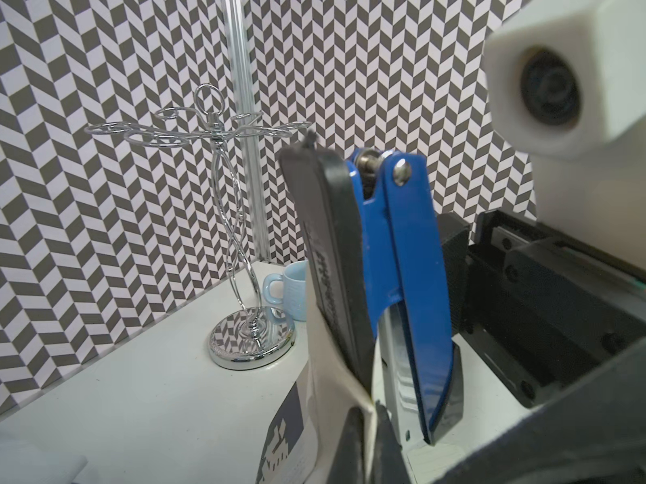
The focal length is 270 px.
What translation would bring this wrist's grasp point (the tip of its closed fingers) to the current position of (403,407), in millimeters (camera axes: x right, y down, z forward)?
(23, 9, 16)

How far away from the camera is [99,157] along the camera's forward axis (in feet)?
1.573

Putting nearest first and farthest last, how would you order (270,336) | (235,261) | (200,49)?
(270,336), (200,49), (235,261)

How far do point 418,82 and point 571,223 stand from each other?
566 mm

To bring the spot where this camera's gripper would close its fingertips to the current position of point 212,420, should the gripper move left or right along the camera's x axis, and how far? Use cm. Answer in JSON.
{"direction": "left", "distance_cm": 15.6}

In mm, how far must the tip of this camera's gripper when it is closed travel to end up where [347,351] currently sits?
21

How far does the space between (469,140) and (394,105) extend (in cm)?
17.3

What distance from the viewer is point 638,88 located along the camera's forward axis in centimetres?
5.6

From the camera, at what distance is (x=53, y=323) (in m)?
0.449

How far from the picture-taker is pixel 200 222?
2.161 feet

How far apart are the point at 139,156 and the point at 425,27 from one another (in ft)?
1.890

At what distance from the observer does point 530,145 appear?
0.260ft

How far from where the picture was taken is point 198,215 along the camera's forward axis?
2.146 feet

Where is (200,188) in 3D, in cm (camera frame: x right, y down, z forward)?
(-26.6, -10.7, 64.8)

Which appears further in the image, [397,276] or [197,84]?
[197,84]

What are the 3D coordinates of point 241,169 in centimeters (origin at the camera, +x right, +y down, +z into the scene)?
(-20.9, -17.9, 77.0)

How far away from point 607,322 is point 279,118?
2.495ft

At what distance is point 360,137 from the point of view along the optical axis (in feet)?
2.124

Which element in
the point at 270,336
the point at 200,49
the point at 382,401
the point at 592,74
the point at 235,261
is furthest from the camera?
the point at 235,261

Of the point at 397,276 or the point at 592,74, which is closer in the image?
the point at 592,74

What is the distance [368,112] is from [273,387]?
1.826 ft

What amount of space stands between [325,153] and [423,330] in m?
0.073

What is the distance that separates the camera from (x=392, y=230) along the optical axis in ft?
0.305

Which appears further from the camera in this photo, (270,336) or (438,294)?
(270,336)

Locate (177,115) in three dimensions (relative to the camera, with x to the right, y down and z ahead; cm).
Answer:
(-27.8, -22.8, 58.5)

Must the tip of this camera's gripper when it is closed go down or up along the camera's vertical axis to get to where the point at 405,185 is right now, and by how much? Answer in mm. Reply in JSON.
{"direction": "up", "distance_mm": 74}

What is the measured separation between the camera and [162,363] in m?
0.463
